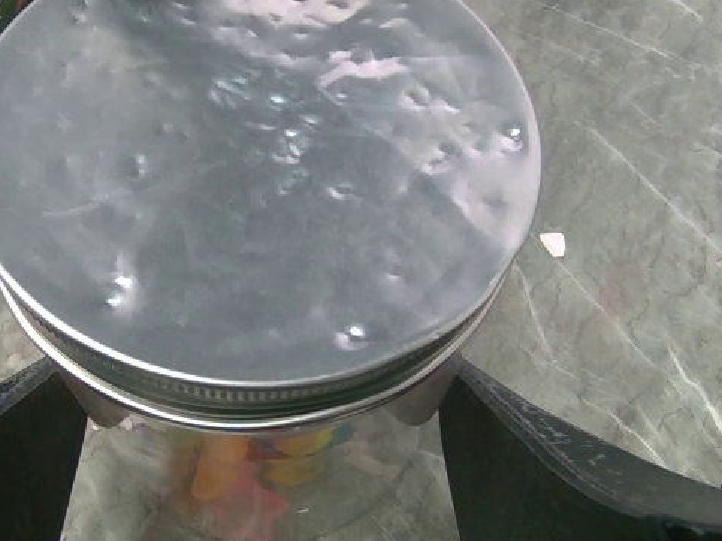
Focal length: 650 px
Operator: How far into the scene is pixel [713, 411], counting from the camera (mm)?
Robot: 192 mm.
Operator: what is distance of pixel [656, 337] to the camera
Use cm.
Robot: 20.4 cm.
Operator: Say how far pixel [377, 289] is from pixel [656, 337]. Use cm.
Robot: 15.1 cm.
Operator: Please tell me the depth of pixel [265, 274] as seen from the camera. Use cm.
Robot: 8.0 cm.
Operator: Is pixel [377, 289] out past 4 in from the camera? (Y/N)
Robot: N.
